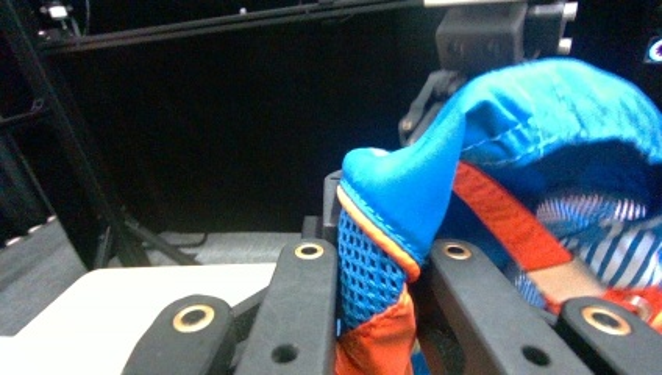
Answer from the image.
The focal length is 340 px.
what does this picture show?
a robot-style gripper pinching a blue and orange piece of fabric in front of a dark backdrop.
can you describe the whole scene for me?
dark gripper fingers are holding a bright blue and orange fabric item, with part of it mesh and more of the fabric bunched up on the right, including some striped material. a white surface is at the lower left, and behind it there's a black panel with a dark frame. another dark mechanical part shows up behind the fabric.
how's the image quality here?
it's a bit soft and grainy, with a very dark background and the white surface looking overexposed.
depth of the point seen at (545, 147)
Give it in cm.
roughly 7.4 cm
